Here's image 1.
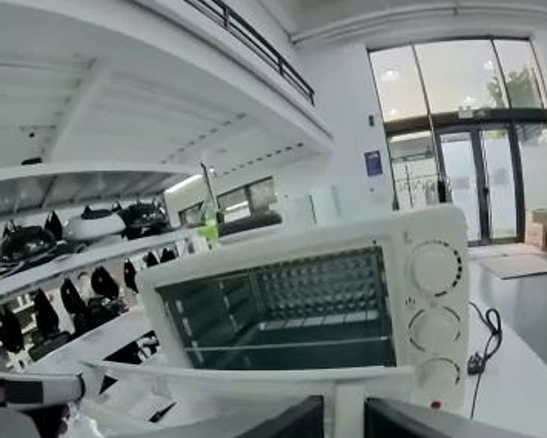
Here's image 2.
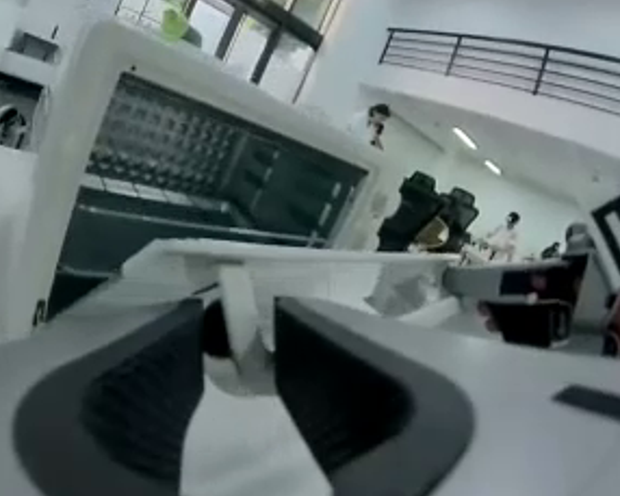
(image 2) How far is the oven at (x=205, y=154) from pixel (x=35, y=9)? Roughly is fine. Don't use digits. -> Four hundred twenty-three centimetres.
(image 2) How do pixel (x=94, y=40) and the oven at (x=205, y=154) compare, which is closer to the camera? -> Pixel (x=94, y=40).
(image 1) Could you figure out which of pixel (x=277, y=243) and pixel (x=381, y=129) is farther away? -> Pixel (x=381, y=129).
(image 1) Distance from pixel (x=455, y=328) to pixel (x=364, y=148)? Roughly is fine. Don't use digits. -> Four hundred sixty-four centimetres.
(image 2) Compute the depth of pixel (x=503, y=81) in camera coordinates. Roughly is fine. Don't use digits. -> Four hundred twenty-eight centimetres.
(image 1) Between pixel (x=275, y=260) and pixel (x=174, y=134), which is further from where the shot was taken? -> Pixel (x=174, y=134).
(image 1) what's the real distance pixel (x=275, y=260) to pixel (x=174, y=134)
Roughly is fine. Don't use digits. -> Three hundred fifty-nine centimetres.
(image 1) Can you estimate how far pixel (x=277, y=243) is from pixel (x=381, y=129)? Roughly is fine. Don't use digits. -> Four hundred sixty-eight centimetres.
